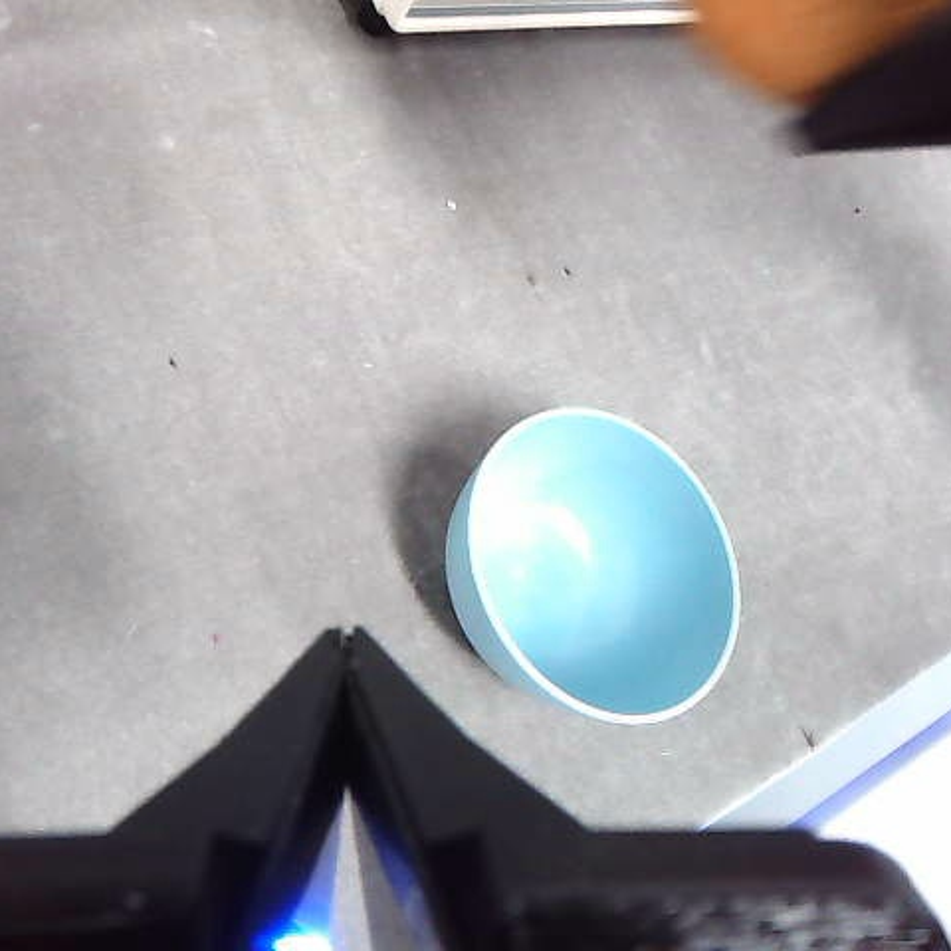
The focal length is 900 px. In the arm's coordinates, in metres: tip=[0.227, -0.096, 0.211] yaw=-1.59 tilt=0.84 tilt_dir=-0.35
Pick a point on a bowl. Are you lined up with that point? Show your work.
Bowl: pixel (591, 553)
Where the gripper would land if lowered vertically: (137, 806)
Error right in the image: about 0.183 m
Error up in the image: about 0.107 m
Image right, in the arm's axes = (cos(yaw), sin(yaw)) = (cos(-1.59), sin(-1.59)) = (-0.019, -1.000)
Image up, in the arm's axes = (-sin(yaw), cos(yaw)) = (1.000, -0.019)
Move = error right * image right + error up * image up = 0.183 * (-0.019, -1.000) + 0.107 * (1.000, -0.019) = (0.104, -0.185) m
Target = tip + move = (0.227, -0.096) + (0.104, -0.185) = (0.331, -0.281) m
Distance to move = sqrt(0.104^2 + (-0.185)^2) = 0.212 m
Lined up (within 0.02 m)? 0.212 >= 0.02, so no
